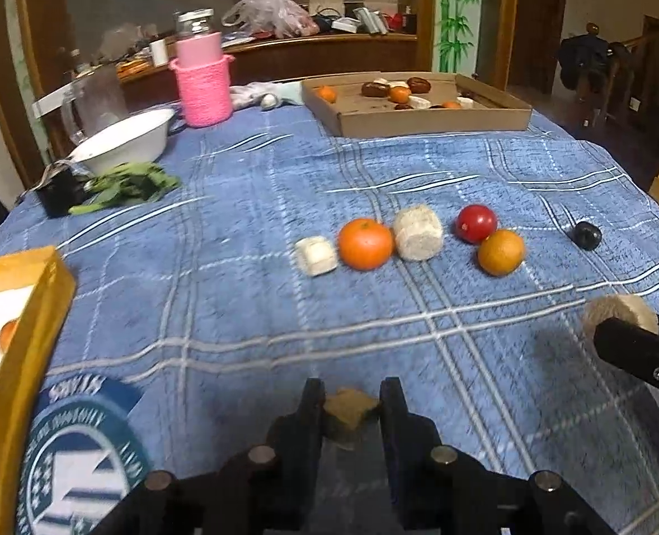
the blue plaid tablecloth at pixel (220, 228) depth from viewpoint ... 261mm
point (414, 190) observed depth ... 287mm
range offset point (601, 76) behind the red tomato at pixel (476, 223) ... 1661mm
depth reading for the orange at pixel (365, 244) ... 209mm
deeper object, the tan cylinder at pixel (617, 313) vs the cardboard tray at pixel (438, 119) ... the cardboard tray
